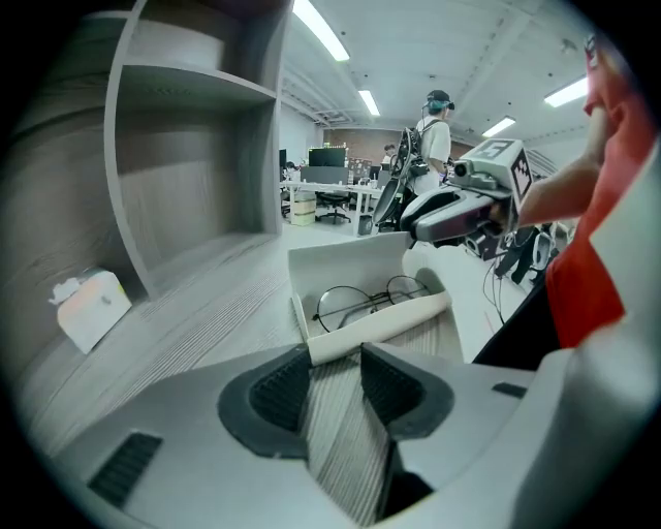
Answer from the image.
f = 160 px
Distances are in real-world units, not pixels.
the spot at x=439, y=255 → the spot at x=227, y=344 length - 14 inches
the spot at x=397, y=366 → the spot at x=317, y=288 length - 4 inches
the spot at x=215, y=341 → the spot at x=282, y=147 length - 170 inches
the spot at x=215, y=341 depth value - 4 inches
